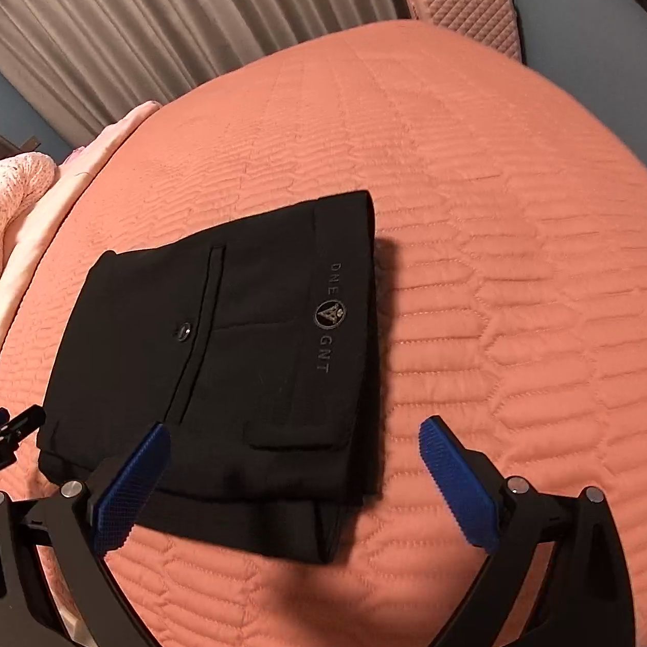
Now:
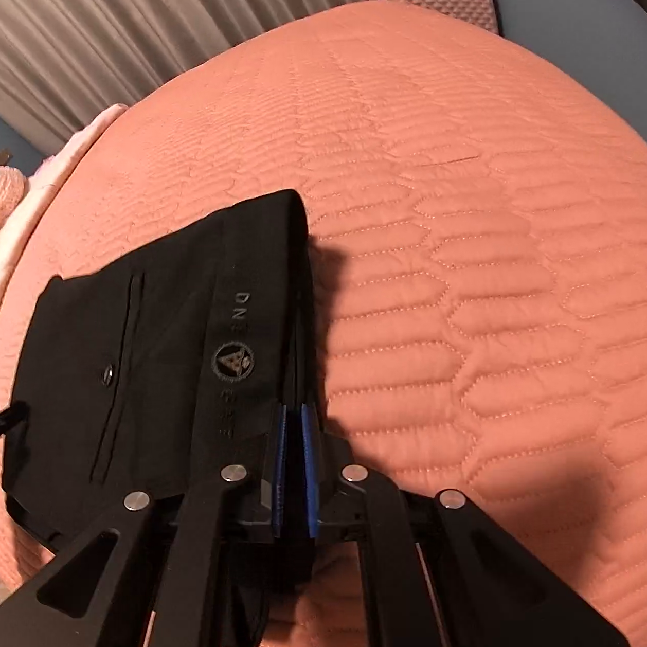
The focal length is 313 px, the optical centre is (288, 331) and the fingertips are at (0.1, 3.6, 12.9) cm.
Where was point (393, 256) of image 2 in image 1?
[433, 247]
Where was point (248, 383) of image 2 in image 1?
[343, 330]
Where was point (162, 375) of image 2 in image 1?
[251, 329]
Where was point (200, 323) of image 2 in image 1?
[293, 286]
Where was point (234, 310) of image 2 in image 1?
[330, 276]
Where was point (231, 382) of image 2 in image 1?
[328, 329]
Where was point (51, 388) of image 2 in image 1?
[110, 346]
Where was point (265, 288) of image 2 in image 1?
[354, 261]
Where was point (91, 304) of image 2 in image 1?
[161, 273]
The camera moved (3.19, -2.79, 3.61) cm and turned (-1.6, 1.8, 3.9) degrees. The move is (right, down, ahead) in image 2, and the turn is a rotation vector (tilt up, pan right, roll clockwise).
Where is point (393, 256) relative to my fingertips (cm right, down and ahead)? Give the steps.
Match in image 1: (433, 247)
Lens distortion: too large to triangulate
Estimated depth ≈ 15.2 cm
Right of the camera ≈ 5.4 cm
Down from the camera ≈ -3.9 cm
From the fingertips = (right, down, depth) − fingertips = (5.4, -3.9, 15.2) − (0.1, 3.6, 12.9) = (5.3, -7.5, 2.3) cm
Between the fingers? no
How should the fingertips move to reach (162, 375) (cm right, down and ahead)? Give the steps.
Match in image 1: (251, 329)
Lens distortion: too large to triangulate
Estimated depth ≈ 14.2 cm
Right of the camera ≈ -6.1 cm
Down from the camera ≈ 2.1 cm
From the fingertips = (right, down, depth) − fingertips = (-6.1, 2.1, 14.2) − (0.1, 3.6, 12.9) = (-6.2, -1.5, 1.3) cm
Between the fingers? no
